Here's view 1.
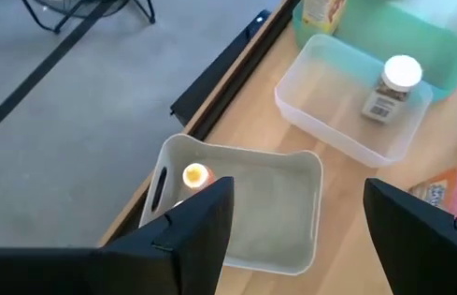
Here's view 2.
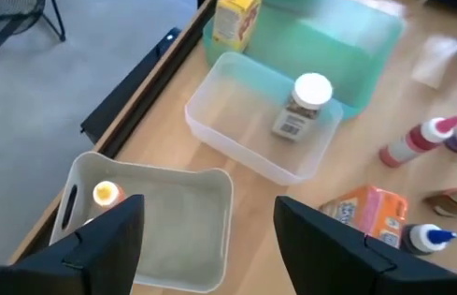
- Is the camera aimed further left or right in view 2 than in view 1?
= right
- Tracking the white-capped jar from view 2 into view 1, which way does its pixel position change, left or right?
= right
